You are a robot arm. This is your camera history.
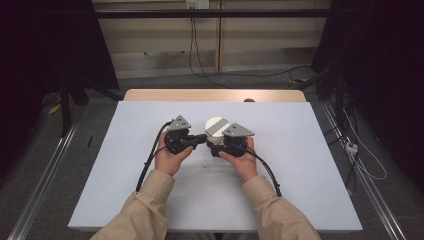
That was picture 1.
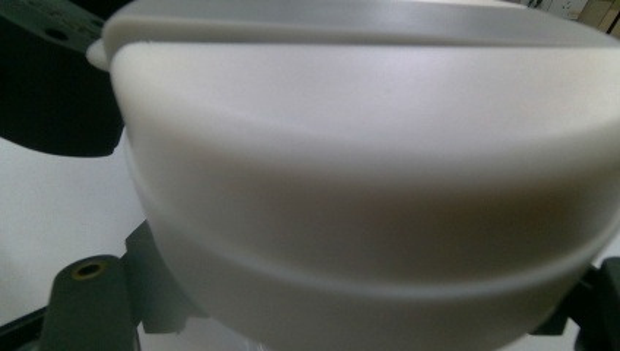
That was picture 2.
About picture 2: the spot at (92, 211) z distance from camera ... 0.17 m
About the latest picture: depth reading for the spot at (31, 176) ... 0.19 m
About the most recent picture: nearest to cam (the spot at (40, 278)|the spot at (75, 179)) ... The spot at (40, 278)
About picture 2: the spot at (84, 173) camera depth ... 0.19 m
